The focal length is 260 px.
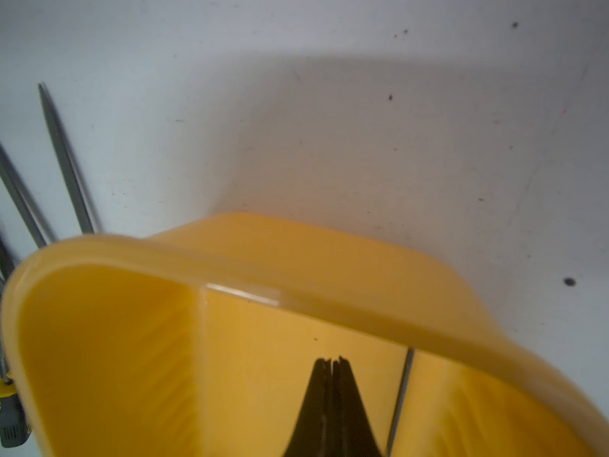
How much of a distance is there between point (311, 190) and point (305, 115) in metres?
0.03

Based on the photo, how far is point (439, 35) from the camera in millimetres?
81

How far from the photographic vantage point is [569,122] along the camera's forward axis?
7.8 cm

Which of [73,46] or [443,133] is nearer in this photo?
[443,133]

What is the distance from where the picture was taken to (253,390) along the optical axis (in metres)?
0.16

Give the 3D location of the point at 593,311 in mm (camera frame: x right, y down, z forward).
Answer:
(116, 31, 93)

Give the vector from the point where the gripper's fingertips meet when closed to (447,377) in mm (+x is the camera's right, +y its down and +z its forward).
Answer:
(58, 15, 20)

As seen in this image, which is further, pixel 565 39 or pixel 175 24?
pixel 175 24

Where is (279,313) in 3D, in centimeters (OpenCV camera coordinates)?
(-1.2, 4.0, 13.2)

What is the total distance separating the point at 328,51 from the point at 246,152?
0.05 meters

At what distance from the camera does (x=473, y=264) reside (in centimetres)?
10.0

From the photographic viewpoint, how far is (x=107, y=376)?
111mm

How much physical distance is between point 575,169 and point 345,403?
0.10 meters

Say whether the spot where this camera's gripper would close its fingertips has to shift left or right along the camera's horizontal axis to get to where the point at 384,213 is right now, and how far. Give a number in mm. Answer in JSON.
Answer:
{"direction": "right", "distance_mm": 25}

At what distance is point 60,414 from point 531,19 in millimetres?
198

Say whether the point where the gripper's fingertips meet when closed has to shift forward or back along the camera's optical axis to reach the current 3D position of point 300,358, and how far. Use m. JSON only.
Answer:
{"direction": "forward", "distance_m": 0.043}

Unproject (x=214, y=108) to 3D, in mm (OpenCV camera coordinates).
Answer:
(-37, -47, 111)

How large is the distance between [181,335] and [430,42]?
0.543 ft

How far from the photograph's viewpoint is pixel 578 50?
72 millimetres

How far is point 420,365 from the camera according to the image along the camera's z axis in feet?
0.39

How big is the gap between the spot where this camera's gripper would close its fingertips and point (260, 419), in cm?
9.8

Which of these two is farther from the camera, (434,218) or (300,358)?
(300,358)

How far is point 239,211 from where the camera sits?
0.405 ft

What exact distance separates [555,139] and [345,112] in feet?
0.24

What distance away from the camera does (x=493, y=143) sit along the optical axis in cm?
8.6
